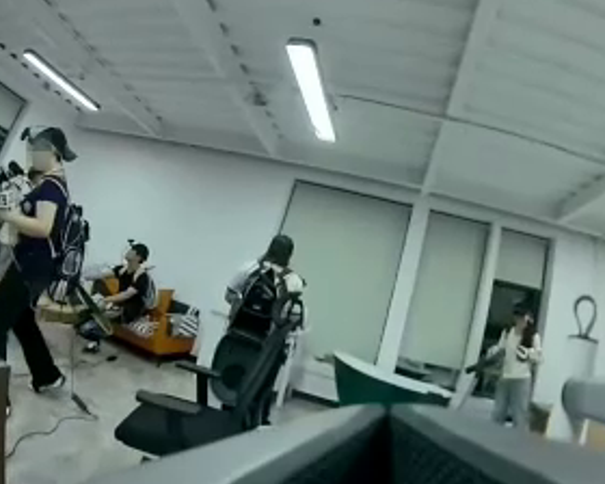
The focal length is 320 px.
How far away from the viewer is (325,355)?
11.765 feet

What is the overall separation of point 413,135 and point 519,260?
201.9 centimetres

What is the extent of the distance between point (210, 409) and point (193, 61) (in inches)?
111.89

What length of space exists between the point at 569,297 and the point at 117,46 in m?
5.534

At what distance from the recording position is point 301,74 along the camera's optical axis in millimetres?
2065

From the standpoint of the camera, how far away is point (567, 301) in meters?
2.931

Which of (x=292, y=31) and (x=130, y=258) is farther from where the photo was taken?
(x=130, y=258)

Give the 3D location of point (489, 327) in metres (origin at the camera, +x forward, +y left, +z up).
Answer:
(3.212, -2.093, -0.994)

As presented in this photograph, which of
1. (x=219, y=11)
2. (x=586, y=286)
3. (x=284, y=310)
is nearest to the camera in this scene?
(x=284, y=310)

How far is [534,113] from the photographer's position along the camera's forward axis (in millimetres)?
1950

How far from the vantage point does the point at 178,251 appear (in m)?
4.147

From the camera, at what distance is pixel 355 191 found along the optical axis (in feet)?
12.837

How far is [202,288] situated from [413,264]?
8.355 ft

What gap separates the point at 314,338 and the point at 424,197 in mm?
2120

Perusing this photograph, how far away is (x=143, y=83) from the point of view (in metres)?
3.421

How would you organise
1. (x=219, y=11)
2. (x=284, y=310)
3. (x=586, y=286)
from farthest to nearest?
1. (x=586, y=286)
2. (x=219, y=11)
3. (x=284, y=310)

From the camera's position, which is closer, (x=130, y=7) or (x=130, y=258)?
(x=130, y=7)

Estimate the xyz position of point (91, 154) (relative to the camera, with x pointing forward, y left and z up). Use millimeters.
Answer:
(4828, 3369, 1355)

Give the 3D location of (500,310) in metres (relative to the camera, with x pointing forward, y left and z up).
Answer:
(3.226, -2.244, -0.802)

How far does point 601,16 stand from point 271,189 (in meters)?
3.649

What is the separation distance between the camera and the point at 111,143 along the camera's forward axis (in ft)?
15.740

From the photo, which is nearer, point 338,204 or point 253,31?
point 253,31

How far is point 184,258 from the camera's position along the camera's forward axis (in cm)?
411.1
